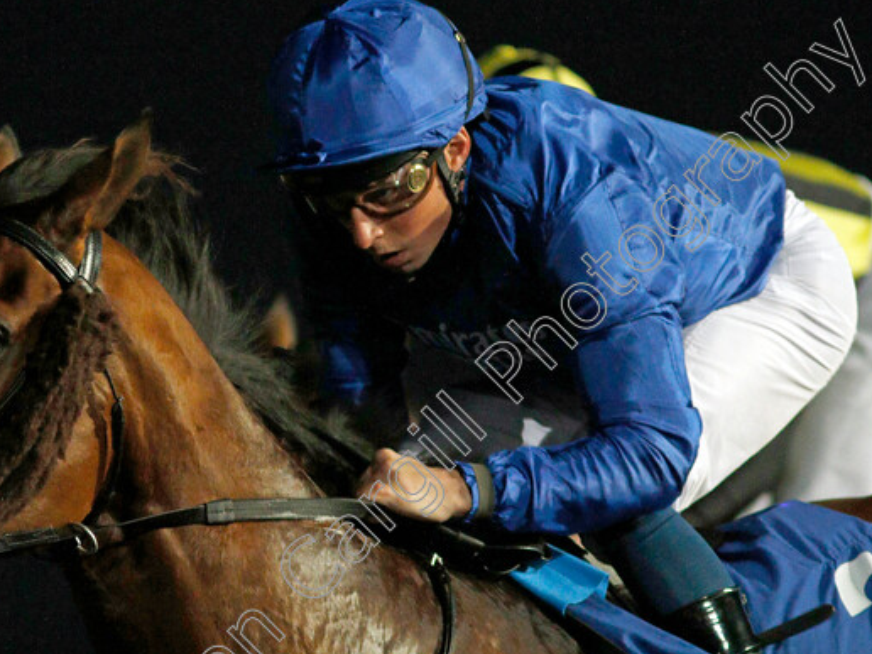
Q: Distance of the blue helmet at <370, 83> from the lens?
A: 2.40 m
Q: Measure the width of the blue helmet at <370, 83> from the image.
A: 0.24 m
